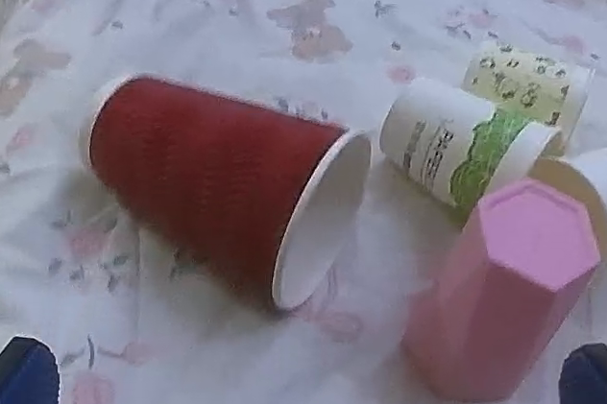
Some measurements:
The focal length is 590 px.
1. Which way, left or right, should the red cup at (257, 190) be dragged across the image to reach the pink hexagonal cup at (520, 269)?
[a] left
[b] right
b
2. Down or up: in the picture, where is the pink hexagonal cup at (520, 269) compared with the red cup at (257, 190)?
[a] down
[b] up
a
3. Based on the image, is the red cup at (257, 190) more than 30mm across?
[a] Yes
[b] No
a
